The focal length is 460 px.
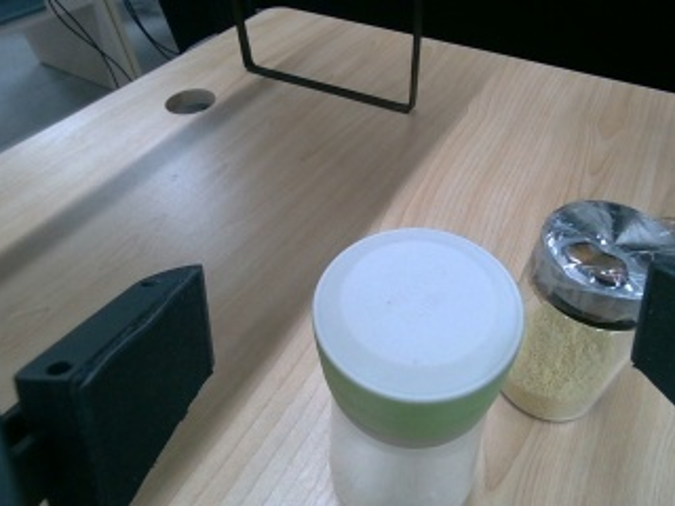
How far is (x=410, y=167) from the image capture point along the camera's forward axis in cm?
49.6

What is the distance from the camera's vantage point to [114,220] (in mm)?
464

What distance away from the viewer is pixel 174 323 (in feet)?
0.267

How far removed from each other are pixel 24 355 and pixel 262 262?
0.189 metres

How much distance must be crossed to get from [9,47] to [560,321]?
9.324ft

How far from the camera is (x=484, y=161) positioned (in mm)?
497

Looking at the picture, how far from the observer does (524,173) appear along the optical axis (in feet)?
1.575

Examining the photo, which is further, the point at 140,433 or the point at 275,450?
the point at 275,450

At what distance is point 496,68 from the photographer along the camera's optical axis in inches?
25.48

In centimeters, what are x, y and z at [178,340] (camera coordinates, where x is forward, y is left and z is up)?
(8.3, 2.8, -1.5)

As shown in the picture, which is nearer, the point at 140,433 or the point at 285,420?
the point at 140,433

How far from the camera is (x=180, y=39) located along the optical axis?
1473 mm

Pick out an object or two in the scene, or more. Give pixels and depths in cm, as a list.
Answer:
- foil-capped jar (585,306): 22.3 cm

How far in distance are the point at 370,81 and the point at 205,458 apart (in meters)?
0.517

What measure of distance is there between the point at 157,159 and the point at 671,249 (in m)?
0.495

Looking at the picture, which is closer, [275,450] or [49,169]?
[275,450]

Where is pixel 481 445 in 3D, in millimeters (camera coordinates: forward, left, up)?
(290, -94, -125)

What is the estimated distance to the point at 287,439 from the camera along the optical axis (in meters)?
0.303
